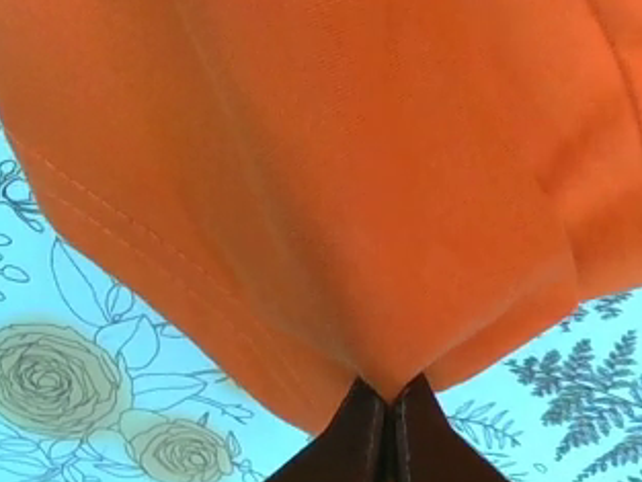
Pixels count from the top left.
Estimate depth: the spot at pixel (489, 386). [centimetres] 21.0 centimetres.
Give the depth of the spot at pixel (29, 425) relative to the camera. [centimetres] 22.3 centimetres.
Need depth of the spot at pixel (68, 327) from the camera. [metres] 0.205 metres.
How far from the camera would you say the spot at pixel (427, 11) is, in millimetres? 152 millimetres.
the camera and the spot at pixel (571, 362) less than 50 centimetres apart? Yes.
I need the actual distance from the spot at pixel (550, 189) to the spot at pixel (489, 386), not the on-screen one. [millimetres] 67 millimetres.
